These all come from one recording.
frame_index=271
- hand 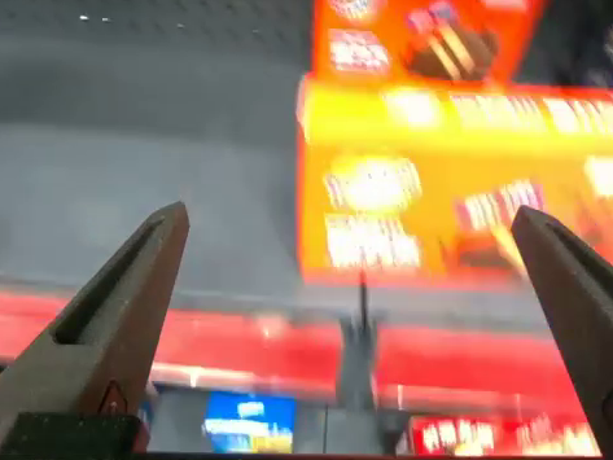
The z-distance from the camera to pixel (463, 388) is 233 millimeters.
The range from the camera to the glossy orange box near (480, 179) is 188 millimeters.
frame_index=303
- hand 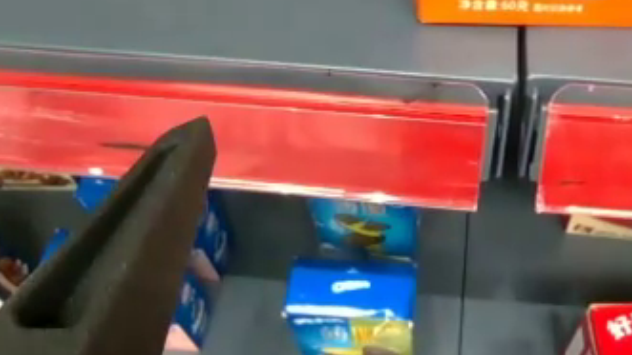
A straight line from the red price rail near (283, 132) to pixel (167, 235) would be 119 millimeters long.
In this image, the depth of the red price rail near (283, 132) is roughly 219 millimeters.
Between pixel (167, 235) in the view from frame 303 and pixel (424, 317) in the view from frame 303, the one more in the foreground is pixel (167, 235) in the view from frame 303.
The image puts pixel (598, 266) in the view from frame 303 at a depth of 574 millimeters.
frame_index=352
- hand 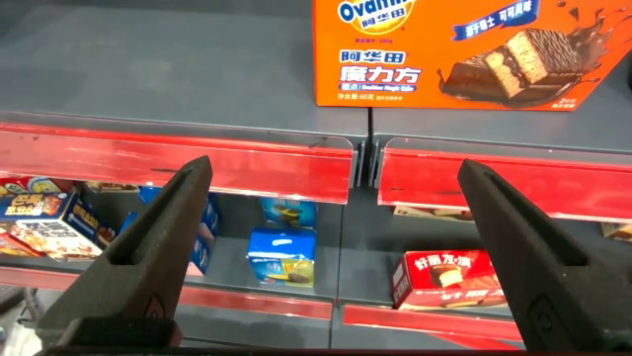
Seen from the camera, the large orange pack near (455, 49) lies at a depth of 181 millimeters.
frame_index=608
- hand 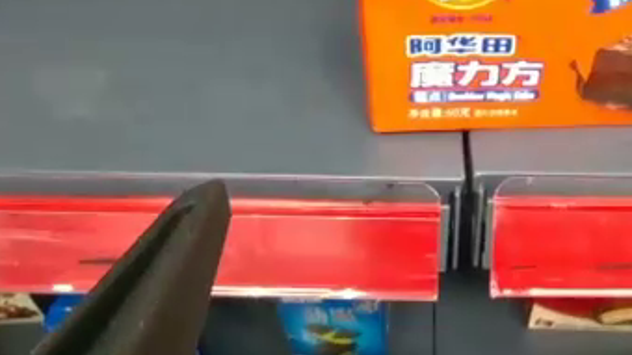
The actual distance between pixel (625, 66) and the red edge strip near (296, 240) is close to 137 millimeters.
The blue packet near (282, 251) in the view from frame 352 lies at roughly 458 millimeters from the camera.
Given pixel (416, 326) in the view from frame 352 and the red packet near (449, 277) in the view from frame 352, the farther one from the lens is pixel (416, 326) in the view from frame 352.
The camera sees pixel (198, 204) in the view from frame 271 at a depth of 278 millimeters.
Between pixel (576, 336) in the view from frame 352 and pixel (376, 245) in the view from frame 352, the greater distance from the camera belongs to pixel (376, 245) in the view from frame 352.
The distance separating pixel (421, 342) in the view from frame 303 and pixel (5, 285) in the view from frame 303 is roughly 371 millimeters.
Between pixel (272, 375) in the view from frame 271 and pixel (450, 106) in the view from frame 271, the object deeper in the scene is pixel (272, 375) in the view from frame 271.
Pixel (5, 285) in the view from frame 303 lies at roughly 595 millimeters from the camera.
